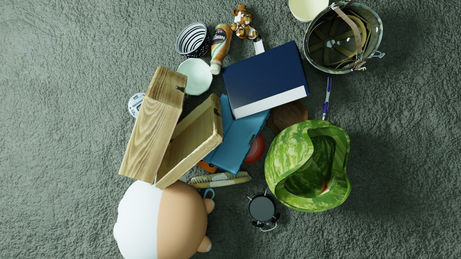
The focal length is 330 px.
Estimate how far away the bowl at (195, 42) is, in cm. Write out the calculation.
Edge pixels: (176, 40), (211, 40)
Real span: about 11.3 cm
Span in the image = 211 - 176 = 35 px
Depth = focal length * real span / span in the image = 330 * 11.3 / 35 = 106.5 cm
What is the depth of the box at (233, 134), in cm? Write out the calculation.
Edge pixels: (227, 95), (204, 161)
Real span: about 21.0 cm
Span in the image = sqrt((227 - 204)^2 + (161 - 95)^2) = 70 px
Depth = focal length * real span / span in the image = 330 * 21.0 / 70 = 99.0 cm
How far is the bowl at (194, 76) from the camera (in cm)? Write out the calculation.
Edge pixels: (188, 58), (202, 93)
Real span: about 12.1 cm
Span in the image = sqrt((202 - 188)^2 + (93 - 58)^2) = 38 px
Depth = focal length * real span / span in the image = 330 * 12.1 / 38 = 105.1 cm
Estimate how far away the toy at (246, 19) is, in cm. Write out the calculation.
Edge pixels: (244, 4), (244, 39)
Real span: about 11.0 cm
Span in the image = 39 - 4 = 35 px
Depth = focal length * real span / span in the image = 330 * 11.0 / 35 = 103.7 cm
